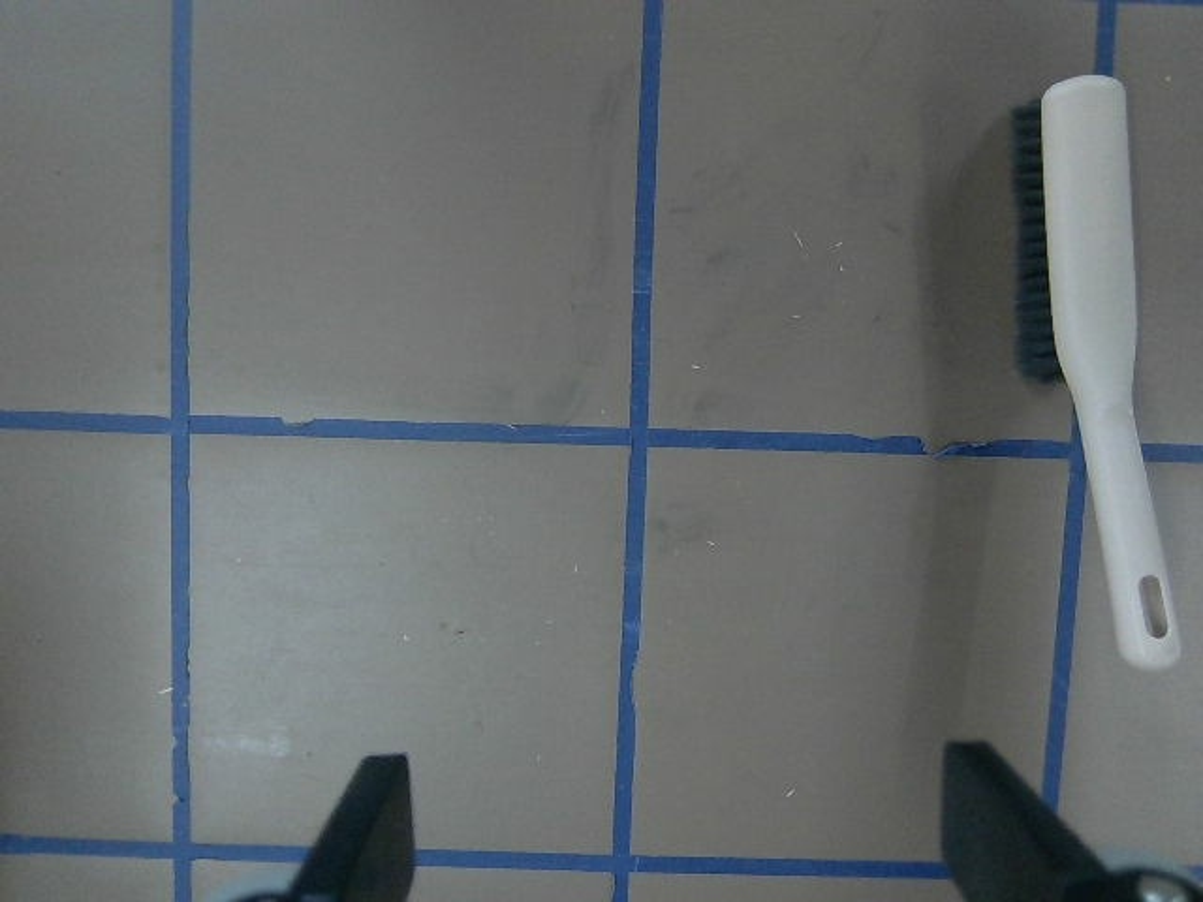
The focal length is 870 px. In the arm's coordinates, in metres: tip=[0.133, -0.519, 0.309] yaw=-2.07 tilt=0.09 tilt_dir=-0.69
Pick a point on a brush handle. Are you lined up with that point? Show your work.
Brush handle: at (1083, 111)
Where the gripper would land: (623, 550)
Gap right in the image ≈ 0.215 m
Gap up in the image ≈ 0.207 m
Image right, in the arm's axes = (cos(yaw), sin(yaw)) = (cos(-2.07), sin(-2.07)) = (-0.479, -0.878)
Image up, in the arm's axes = (-sin(yaw), cos(yaw)) = (0.878, -0.479)
Move = gap right * image right + gap up * image up = 0.215 * (-0.479, -0.878) + 0.207 * (0.878, -0.479) = (0.079, -0.288) m
Goal = tip + move = (0.133, -0.519) + (0.079, -0.288) = (0.212, -0.807) m
Length of the move = sqrt(0.079^2 + (-0.288)^2) = 0.299 m
Lined up (within 0.02 m)? 0.299 >= 0.02, so no
